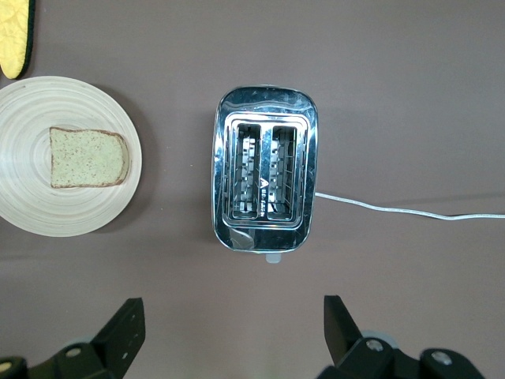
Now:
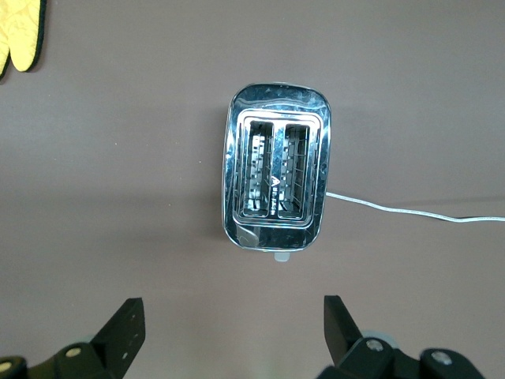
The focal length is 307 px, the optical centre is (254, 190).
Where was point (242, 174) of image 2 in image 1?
[231, 177]
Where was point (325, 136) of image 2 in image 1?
[312, 138]
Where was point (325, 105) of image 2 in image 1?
[311, 106]
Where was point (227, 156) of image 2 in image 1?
[216, 159]
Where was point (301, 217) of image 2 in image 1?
[290, 218]
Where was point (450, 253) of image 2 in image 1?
[442, 251]
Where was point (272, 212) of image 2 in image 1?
[262, 214]
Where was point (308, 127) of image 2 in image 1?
[295, 129]
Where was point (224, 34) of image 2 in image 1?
[212, 38]
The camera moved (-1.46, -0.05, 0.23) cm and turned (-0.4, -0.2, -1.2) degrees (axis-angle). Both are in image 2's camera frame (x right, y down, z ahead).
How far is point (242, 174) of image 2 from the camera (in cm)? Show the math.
Match in image 1: (231, 177)
Lens distortion: small
Without the rotation = (231, 177) rotated by (0.4, 0.2, 1.2) degrees = (232, 174)
Disparity in x = 232 - 242 = -10 px
Pixels from centre = 232 - 254 = -22 px
Depth = (focal length * move right - pixels from centre * move ahead) / disparity = (307 * (-1.46) - (-22) * 0.23) / (-10) = (-448.22 - (-5.06)) / (-10) = -443.16 / (-10) = 44.3 cm
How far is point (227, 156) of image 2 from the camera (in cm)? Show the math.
Match in image 1: (216, 159)
Lens distortion: small
Without the rotation = (216, 159) rotated by (0.4, 0.2, 1.2) degrees = (218, 156)
Disparity in x = 218 - 227 = -9 px, too small to triangulate
Estimated depth: about 44.1 cm
